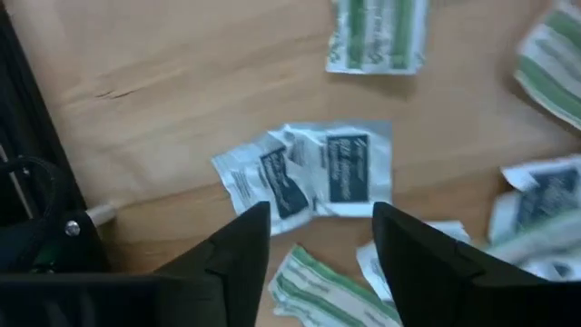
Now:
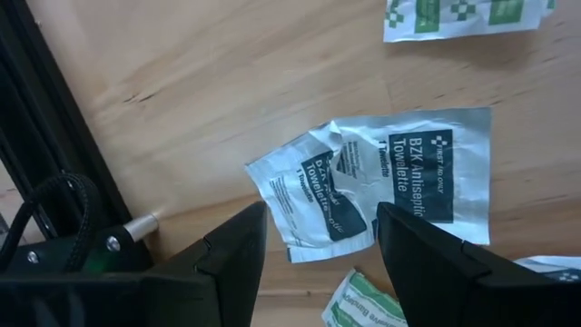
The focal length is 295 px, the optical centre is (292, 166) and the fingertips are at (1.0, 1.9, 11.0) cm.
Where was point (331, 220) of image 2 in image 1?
[282, 201]
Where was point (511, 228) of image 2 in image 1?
[406, 205]
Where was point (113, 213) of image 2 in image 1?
[70, 201]
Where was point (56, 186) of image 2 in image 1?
[8, 172]
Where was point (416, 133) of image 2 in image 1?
[345, 136]
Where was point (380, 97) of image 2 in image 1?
[320, 109]
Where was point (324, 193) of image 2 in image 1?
[277, 180]
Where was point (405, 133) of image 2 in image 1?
[338, 135]
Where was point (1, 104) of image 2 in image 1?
out of view
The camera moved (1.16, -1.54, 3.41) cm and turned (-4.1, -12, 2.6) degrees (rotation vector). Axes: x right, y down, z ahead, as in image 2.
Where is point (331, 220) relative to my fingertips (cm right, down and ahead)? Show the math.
Match in image 1: (282, 201)
Lens distortion: small
Without the rotation = (282, 201) rotated by (4.1, 12, -2.6) degrees = (345, 179)
Parallax in y = 179 − 220 = -41 px
Pixels from centre = 179 − 166 = 13 px
Depth = (focal length × move down − pixels from centre × move ahead) ÷ parallax = (295 × (-1.54) − 13 × 3.41) ÷ (-41) = (-454.3 − 44.33) ÷ (-41) = -498.63 ÷ (-41) = 12.2 cm
Right of the camera = (x − centre x) × depth ÷ focal length = (331 − 292) × 12.2 ÷ 295 = 1.6 cm
Down from the camera = (y − centre y) × depth ÷ focal length = (220 − 166) × 12.2 ÷ 295 = 2.2 cm
Offset = (right, down, depth) − fingertips = (1.6, 2.2, 12.2) − (1.0, 1.9, 11.0) = (0.6, 0.3, 1.2) cm
Between the fingers? maybe
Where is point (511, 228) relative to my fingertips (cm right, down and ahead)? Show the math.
Match in image 1: (406, 205)
Lens distortion: small
Without the rotation = (406, 205) rotated by (4.1, 12, -2.6) degrees = (485, 180)
Parallax in y = 180 − 228 = -48 px
Pixels from centre = 180 − 166 = 14 px
Depth = (focal length × move down − pixels from centre × move ahead) ÷ parallax = (295 × (-1.54) − 14 × 3.41) ÷ (-48) = (-454.3 − 47.74) ÷ (-48) = -502.04 ÷ (-48) = 10.5 cm
Right of the camera = (x − centre x) × depth ÷ focal length = (511 − 292) × 10.5 ÷ 295 = 7.8 cm
Down from the camera = (y − centre y) × depth ÷ focal length = (228 − 166) × 10.5 ÷ 295 = 2.2 cm
Offset = (right, down, depth) − fingertips = (7.8, 2.2, 10.5) − (1.0, 1.9, 11.0) = (6.8, 0.3, -0.5) cm
Between the fingers? no
